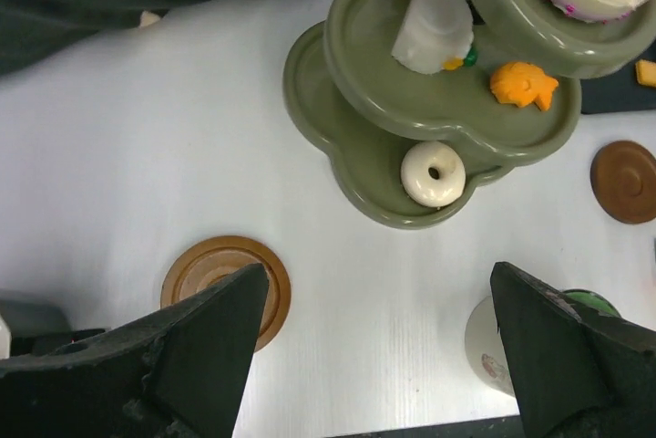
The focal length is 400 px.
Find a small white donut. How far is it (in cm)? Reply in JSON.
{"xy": [432, 164], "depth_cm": 40.3}
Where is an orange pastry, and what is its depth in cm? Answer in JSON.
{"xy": [523, 86], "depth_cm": 30.7}
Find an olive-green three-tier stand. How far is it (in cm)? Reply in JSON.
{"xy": [367, 107], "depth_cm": 27.3}
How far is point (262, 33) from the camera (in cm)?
41.4
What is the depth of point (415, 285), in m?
0.406
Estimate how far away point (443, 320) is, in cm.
40.5
